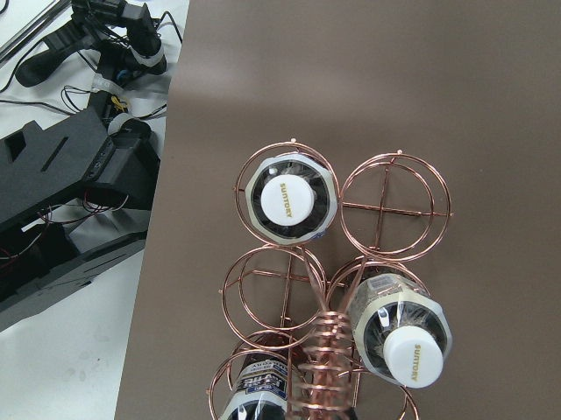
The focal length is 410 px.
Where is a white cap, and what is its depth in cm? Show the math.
Location: (414, 358)
Edges: (389, 368), (437, 344)
Size in pixels = √((437 - 389)² + (368 - 344)²) = 54 px
Real size ≈ 2.9 cm
Depth = focal length · real size / size in pixels = 410 · 2.9 / 54 = 22.0 cm
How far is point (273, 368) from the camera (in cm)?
33.4
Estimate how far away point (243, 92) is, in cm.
45.8
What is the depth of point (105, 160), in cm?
45.0
